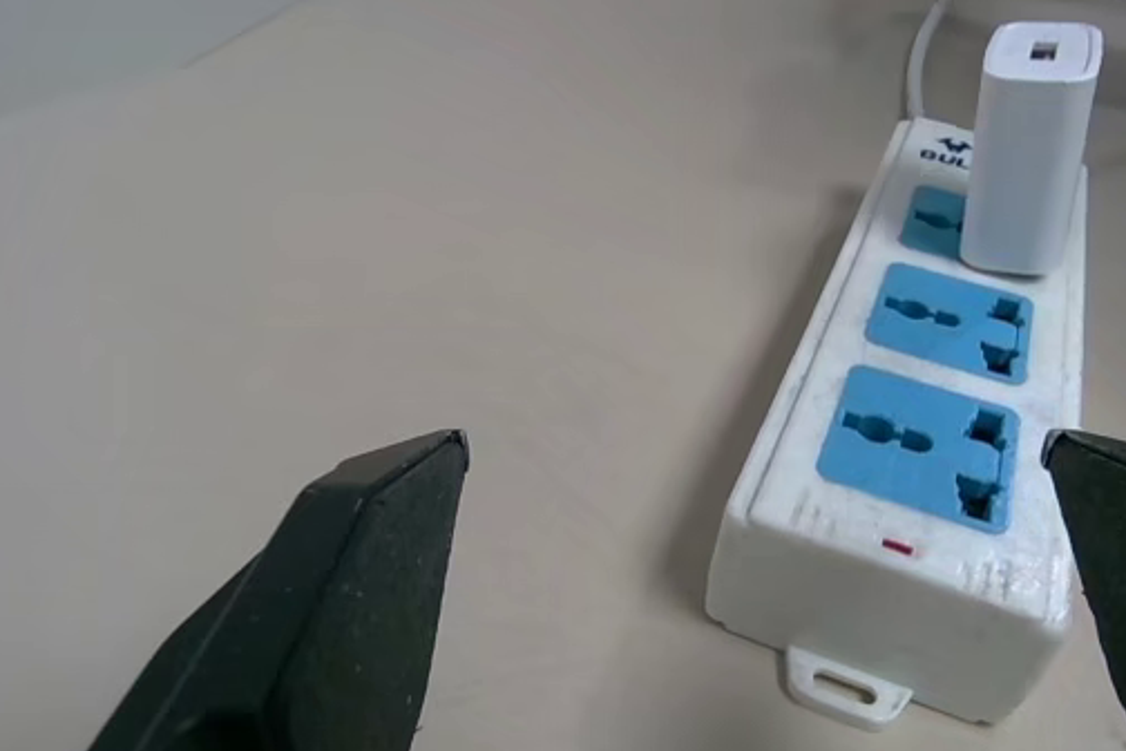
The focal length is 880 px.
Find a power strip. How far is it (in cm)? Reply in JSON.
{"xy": [897, 553], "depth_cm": 14.0}
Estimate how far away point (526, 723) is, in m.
0.145
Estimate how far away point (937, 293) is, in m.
0.189
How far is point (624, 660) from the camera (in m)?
0.155
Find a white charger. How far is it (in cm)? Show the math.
Position in the image: (1039, 65)
Opposite edges: (1011, 274), (1048, 22)
Size in pixels = √((1048 − 1011)² + (274 − 22)²) = 255 px
Actual size ≈ 5.5 cm
Depth = focal length × actual size ÷ size in pixels = 880 × 5.5 ÷ 255 = 19.0 cm
